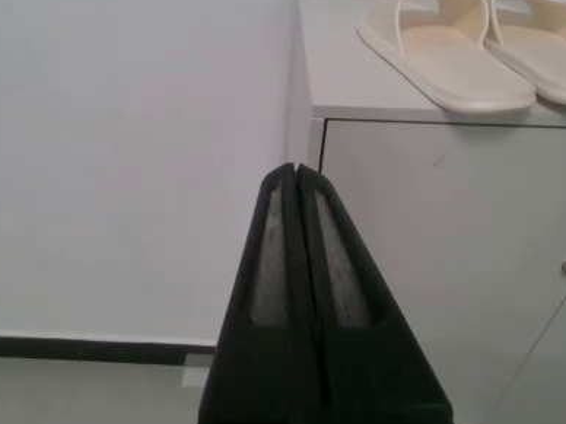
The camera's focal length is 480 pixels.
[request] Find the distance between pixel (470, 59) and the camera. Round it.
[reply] 25 cm
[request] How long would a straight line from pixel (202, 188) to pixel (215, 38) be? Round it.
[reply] 16 cm
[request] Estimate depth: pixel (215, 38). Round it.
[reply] 40 cm
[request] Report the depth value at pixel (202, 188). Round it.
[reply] 49 cm
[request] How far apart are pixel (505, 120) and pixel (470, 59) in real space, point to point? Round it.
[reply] 4 cm
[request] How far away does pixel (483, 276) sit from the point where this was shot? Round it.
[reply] 31 cm
